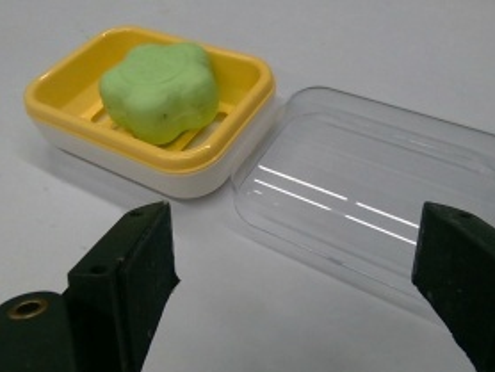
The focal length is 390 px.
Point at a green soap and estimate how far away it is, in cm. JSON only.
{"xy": [159, 89], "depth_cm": 19.7}
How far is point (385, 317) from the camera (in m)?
0.167
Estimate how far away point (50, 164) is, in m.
0.235
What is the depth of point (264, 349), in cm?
16.2
